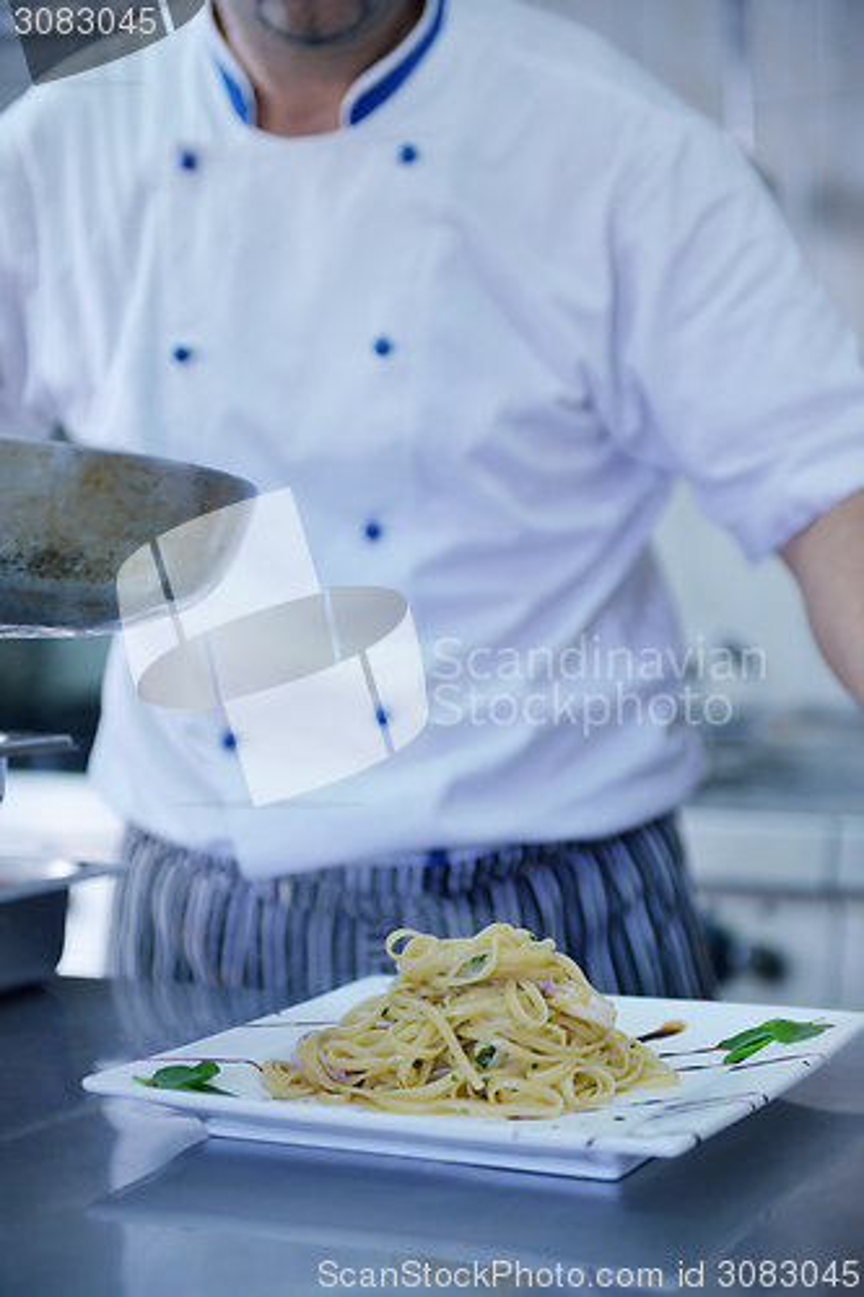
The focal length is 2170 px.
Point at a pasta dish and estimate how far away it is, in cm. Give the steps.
Pixel: (476, 1033)
Endpoints: (268, 1064), (642, 1044)
Span in pixels = sqrt((642 - 268)^2 + (1064 - 1044)^2) = 375 px
True span: about 16.3 cm
Distance = focal length * true span / span in pixels = 2170 * 16.3 / 375 = 94.3 cm
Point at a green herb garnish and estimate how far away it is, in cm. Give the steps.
Pixel: (766, 1038)
Endpoints: (720, 1049), (826, 1028)
Span in pixels = sqrt((826 - 720)^2 + (1049 - 1028)^2) = 108 px
True span: about 4.7 cm
Distance = focal length * true span / span in pixels = 2170 * 4.7 / 108 = 94.4 cm
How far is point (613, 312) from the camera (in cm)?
129.6
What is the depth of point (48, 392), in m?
1.374
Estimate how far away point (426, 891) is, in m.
1.245
